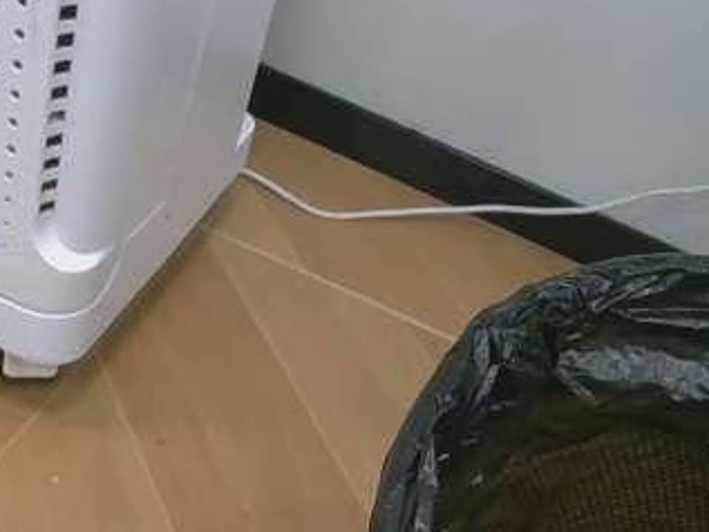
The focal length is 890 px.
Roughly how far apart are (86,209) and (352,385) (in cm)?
29.3

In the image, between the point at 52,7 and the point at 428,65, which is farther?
the point at 428,65

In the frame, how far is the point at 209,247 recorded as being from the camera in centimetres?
79.3

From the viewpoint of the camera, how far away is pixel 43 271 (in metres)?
0.499

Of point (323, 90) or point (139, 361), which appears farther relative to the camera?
point (323, 90)

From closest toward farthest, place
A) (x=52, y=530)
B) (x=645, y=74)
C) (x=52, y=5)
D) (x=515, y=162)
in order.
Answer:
(x=52, y=5) < (x=52, y=530) < (x=645, y=74) < (x=515, y=162)

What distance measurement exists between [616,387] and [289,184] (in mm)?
706

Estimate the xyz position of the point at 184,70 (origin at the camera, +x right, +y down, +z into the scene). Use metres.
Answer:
(-0.100, -0.114, 0.533)

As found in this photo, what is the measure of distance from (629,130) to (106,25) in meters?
0.616

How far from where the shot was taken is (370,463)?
64.4 cm

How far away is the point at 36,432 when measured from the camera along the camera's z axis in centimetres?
57.0

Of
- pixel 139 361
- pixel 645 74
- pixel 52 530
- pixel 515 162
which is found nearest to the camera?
pixel 52 530

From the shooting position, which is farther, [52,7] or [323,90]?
[323,90]

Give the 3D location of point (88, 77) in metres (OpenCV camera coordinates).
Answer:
(-0.132, -0.092, 0.445)

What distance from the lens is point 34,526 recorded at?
1.690 feet

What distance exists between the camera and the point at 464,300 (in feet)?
2.802

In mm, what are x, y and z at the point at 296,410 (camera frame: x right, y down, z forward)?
(-45, 111, 666)

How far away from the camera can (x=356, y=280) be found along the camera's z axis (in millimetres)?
825

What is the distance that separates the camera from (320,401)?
0.684 metres

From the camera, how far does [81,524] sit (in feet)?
1.729

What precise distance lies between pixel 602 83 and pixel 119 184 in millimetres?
557

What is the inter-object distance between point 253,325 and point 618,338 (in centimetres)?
52.1

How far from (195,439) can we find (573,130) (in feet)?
1.724
